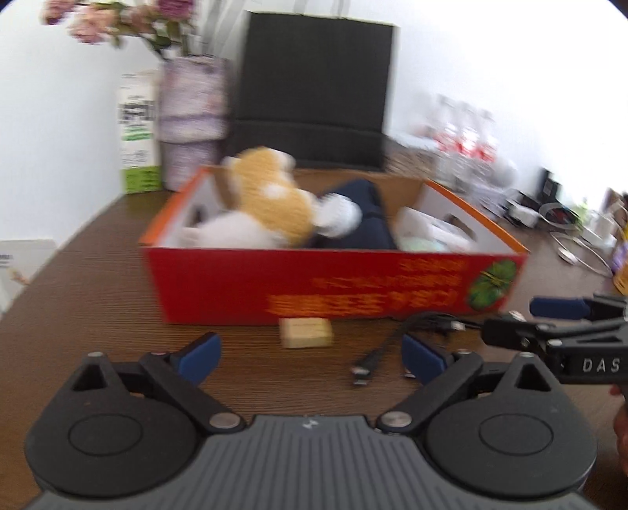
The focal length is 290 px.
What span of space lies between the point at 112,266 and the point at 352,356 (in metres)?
0.27

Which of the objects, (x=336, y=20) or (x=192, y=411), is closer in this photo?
(x=192, y=411)

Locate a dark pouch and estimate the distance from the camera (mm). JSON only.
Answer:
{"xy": [364, 223], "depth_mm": 255}

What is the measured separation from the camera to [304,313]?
219 mm

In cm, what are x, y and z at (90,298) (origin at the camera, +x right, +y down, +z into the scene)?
(-21.3, 3.5, 22.2)

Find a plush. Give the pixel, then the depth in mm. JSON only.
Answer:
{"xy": [271, 212], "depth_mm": 237}

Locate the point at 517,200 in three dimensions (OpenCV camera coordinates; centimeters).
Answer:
(56.3, -17.0, 64.6)

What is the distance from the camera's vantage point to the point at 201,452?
1.82 inches

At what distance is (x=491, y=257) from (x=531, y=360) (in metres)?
0.17

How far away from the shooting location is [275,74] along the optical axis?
1.309 feet

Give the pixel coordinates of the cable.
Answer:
(373, 359)

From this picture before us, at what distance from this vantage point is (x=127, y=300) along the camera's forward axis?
22.9 centimetres

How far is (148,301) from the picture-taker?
231 mm

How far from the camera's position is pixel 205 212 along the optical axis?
1.036ft

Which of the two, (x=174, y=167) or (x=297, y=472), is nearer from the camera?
(x=297, y=472)

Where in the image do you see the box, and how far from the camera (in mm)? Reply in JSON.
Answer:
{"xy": [314, 286], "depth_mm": 204}

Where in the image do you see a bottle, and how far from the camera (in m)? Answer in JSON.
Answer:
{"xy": [431, 232], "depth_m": 0.275}

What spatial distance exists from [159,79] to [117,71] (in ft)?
0.58

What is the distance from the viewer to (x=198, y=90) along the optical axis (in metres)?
0.38

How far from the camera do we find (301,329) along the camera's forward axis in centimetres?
20.8

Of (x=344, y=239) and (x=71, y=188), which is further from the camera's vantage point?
(x=71, y=188)

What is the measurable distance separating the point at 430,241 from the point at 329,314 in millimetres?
130

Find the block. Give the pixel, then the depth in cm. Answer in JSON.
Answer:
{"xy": [306, 333], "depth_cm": 20.6}
